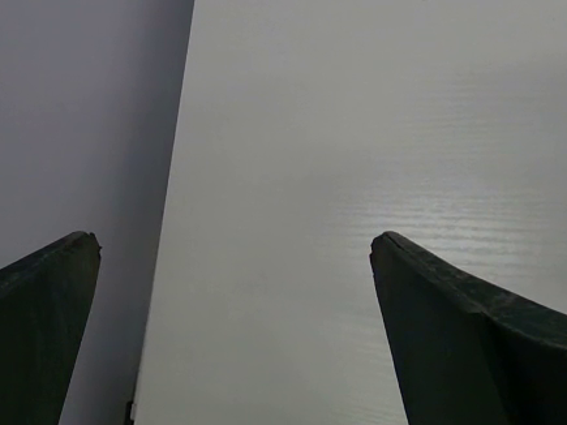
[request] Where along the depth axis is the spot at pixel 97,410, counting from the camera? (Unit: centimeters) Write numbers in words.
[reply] thirty-three centimetres
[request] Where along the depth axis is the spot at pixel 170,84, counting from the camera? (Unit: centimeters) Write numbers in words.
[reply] thirty-seven centimetres
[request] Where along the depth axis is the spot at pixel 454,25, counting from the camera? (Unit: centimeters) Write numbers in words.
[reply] twenty-eight centimetres
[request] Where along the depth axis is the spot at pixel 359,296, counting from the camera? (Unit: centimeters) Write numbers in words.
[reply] twenty-eight centimetres
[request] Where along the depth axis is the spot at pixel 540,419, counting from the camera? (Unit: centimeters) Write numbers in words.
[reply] seven centimetres
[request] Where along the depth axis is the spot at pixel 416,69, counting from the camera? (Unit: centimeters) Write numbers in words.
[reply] twenty-nine centimetres
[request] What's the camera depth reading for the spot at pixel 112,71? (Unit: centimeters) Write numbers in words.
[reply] thirty-three centimetres
